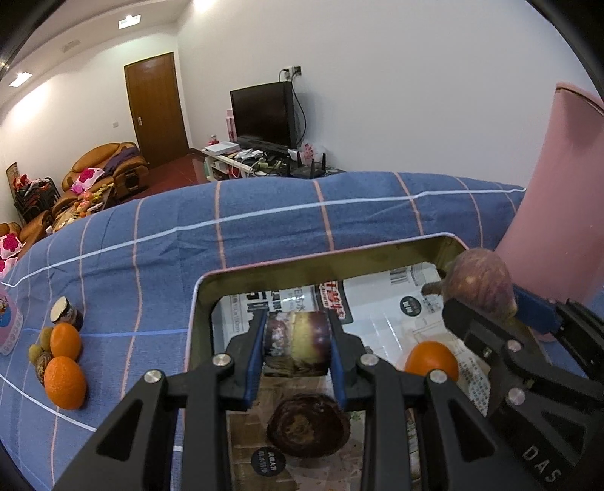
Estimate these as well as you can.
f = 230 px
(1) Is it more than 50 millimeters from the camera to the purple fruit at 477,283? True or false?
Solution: True
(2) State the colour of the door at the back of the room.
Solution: The door is brown.
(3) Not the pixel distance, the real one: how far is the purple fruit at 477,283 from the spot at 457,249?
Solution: 82 millimeters
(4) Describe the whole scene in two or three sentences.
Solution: A black gripper holds a small, partly purple item above a tray lined with printed paper, which sits on a blue striped cloth. Round orange fruits and other small items lie in the tray and on the cloth. Behind them is a room with white walls, a brown door, a brown sofa and a television.
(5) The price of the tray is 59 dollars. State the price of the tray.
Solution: The tray costs 59 dollars.
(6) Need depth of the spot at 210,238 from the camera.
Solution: 185 millimeters
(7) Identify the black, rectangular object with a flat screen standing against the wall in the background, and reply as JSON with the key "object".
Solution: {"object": "television"}
